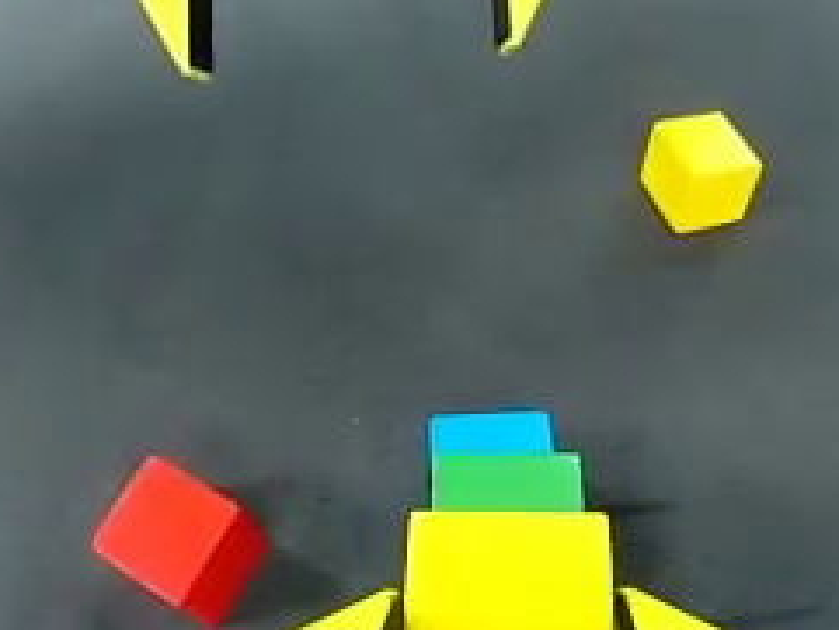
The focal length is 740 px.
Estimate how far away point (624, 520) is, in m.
0.203
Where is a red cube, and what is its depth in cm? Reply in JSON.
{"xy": [175, 534], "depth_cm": 15.8}
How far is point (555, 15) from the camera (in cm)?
34.0
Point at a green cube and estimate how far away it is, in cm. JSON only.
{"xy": [516, 482], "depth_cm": 14.4}
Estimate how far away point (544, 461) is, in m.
0.147
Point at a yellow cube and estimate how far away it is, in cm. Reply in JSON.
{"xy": [701, 168], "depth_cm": 24.3}
